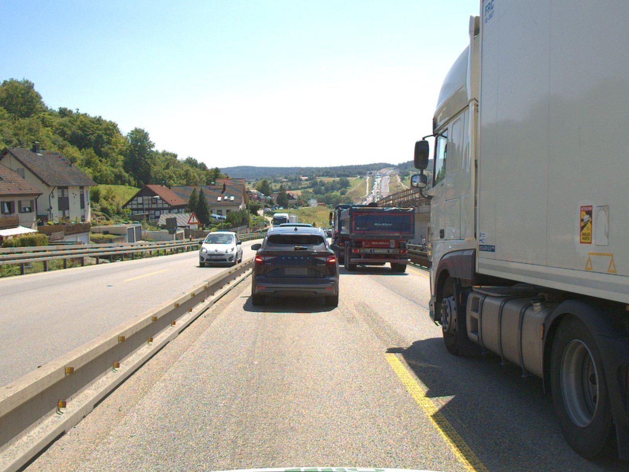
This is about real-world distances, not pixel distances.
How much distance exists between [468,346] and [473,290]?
2.25 feet

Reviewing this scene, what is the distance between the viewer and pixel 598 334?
172 inches

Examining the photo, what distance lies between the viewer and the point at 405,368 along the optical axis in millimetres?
7280

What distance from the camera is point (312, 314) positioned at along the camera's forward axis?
11.8 meters

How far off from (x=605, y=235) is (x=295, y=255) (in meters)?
8.30

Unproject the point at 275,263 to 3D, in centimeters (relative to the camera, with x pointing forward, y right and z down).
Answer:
(1233, -76, 51)

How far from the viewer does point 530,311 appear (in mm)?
5655

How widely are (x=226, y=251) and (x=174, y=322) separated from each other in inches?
755

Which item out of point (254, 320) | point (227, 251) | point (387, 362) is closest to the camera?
point (387, 362)

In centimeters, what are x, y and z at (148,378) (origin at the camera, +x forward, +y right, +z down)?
(658, -172, 142)

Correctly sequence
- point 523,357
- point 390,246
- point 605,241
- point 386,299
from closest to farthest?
point 605,241, point 523,357, point 386,299, point 390,246

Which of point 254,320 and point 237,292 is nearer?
point 254,320

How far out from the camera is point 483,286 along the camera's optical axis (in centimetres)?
719

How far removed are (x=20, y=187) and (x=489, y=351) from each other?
68927 mm

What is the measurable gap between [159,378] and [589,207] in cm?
452

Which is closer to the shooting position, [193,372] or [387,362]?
[193,372]

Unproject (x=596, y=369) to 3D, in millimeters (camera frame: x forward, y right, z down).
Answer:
(4447, 1956, 885)

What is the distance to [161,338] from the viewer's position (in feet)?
27.1

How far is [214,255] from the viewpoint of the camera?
28.2 m

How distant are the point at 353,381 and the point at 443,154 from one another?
3.80 m

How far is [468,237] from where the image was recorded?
7.44 metres

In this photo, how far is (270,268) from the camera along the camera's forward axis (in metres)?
12.3

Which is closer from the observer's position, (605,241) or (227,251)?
(605,241)
